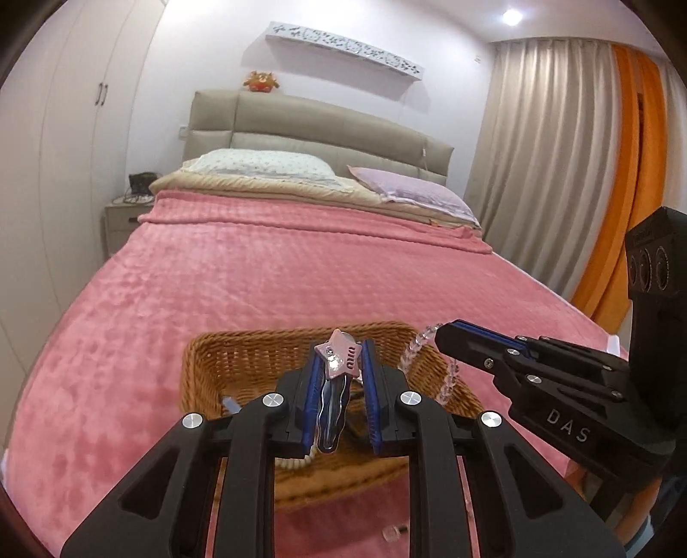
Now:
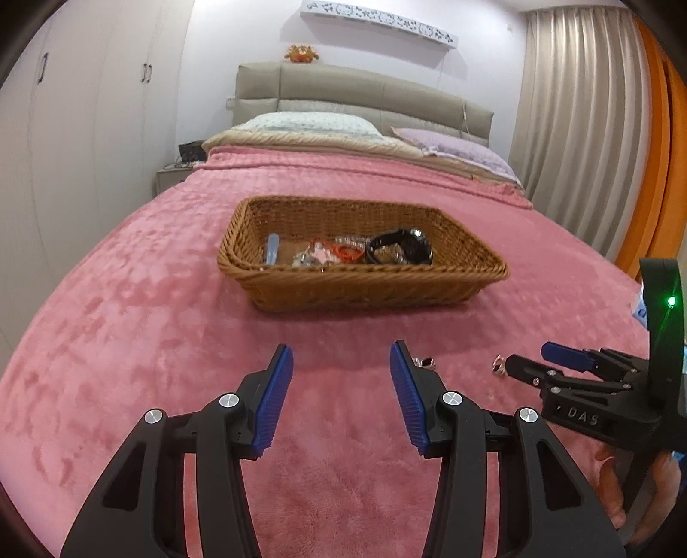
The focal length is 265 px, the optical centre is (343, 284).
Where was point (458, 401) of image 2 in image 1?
on the gripper
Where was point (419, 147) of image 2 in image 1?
[377, 192]
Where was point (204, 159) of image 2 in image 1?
[153, 198]
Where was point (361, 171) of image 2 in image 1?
[316, 227]
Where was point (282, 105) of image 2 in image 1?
[236, 138]
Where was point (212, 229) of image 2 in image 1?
[157, 350]
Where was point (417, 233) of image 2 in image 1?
hidden
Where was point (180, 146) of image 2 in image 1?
[131, 176]
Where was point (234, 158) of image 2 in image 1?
[181, 207]
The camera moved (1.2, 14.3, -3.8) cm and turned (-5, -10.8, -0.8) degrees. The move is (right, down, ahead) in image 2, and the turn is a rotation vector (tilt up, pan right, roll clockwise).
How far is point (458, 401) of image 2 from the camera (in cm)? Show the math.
In image 1: it moves with the camera, so can't triangulate
Estimated depth ≈ 7.3 cm
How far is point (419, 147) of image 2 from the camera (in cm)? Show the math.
In image 1: (377, 192)
Lens distortion: too large to triangulate
Estimated depth ≈ 117.0 cm
